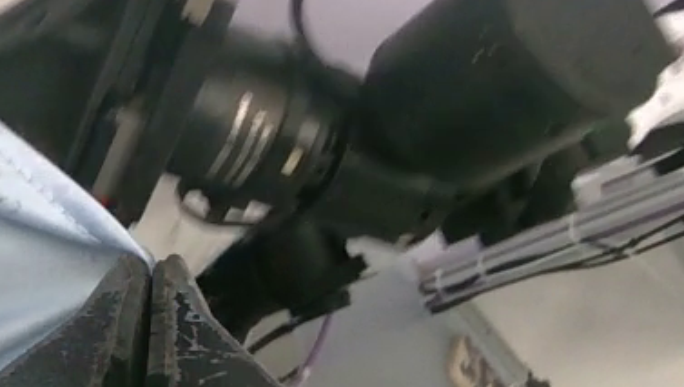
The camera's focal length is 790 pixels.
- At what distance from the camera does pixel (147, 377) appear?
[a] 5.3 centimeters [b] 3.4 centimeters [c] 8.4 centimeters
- c
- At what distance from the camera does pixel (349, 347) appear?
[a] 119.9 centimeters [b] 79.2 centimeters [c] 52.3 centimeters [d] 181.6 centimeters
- b
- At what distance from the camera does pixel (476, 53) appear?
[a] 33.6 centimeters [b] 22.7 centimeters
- b
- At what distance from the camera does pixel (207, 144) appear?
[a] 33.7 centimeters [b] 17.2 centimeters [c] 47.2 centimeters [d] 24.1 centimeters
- d
